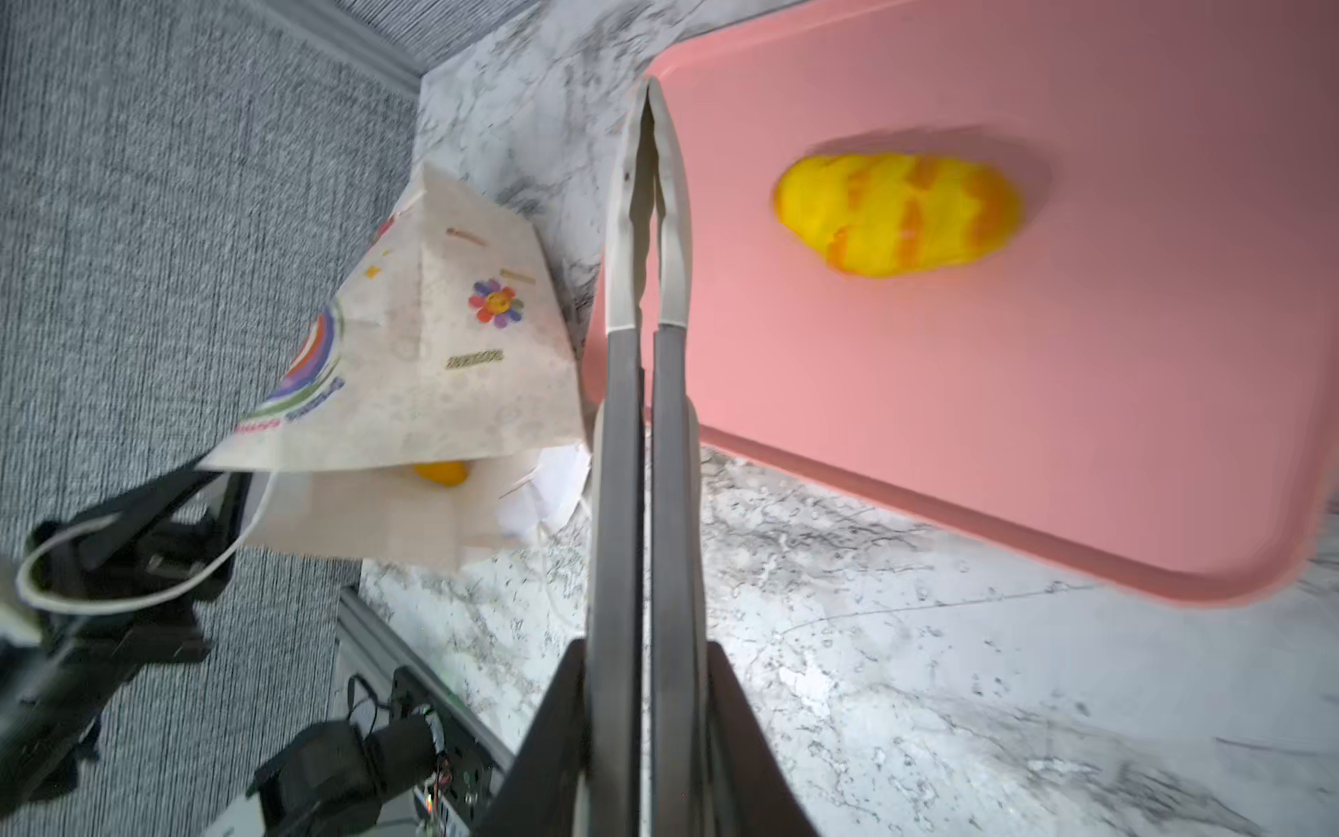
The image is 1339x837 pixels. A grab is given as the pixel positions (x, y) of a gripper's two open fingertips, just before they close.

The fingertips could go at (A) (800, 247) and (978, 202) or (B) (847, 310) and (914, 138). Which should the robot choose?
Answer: B

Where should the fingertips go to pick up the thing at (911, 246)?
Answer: [[854, 301], [906, 149]]

